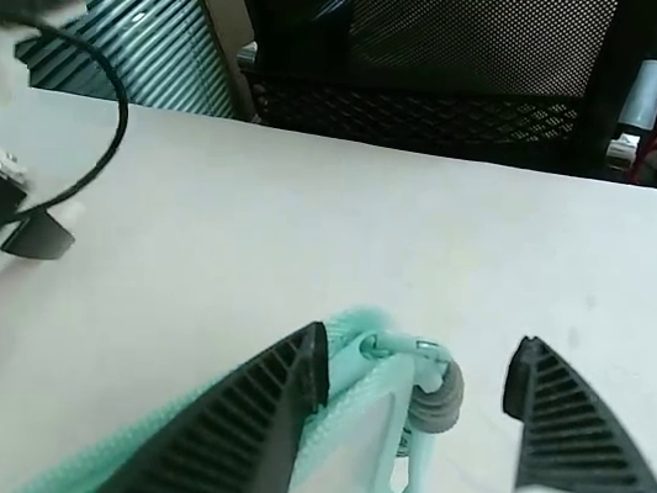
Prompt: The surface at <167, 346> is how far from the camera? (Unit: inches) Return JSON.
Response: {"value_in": 12.7}

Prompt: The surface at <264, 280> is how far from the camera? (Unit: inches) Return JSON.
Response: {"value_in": 13.4}

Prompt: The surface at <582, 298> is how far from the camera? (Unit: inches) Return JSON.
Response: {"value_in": 12.5}

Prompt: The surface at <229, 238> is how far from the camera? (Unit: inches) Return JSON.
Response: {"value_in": 14.1}

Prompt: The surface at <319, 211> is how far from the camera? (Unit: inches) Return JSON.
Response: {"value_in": 14.3}

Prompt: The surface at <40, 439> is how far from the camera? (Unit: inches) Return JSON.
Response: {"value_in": 11.8}

